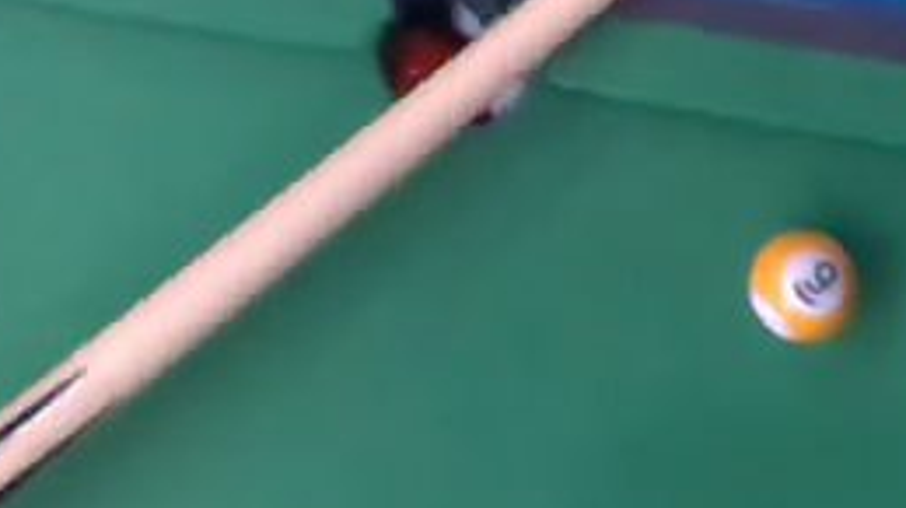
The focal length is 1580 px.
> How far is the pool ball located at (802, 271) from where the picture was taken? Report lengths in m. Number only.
0.36
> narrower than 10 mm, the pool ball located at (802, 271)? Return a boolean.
False
